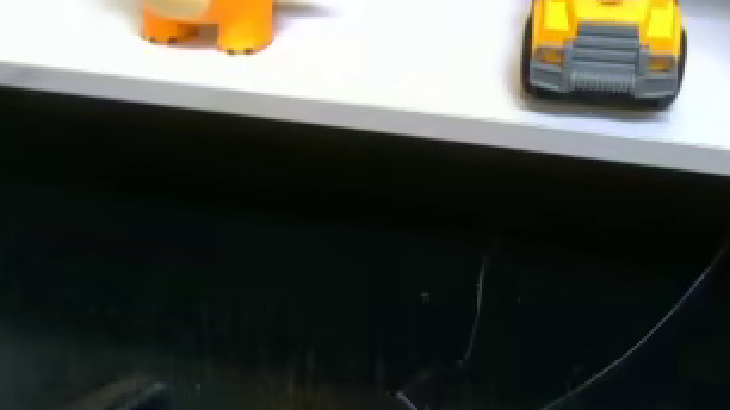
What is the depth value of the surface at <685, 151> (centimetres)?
Maybe 27.8 cm.

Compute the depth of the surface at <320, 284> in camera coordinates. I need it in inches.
Around 14.4 in.

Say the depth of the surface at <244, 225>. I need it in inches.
Its depth is about 16.1 in.

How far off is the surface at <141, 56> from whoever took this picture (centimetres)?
Roughly 36.5 cm from the viewpoint.

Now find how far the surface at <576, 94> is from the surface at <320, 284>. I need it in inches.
Estimated: 5.8 in.

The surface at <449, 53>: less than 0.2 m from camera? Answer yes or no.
no

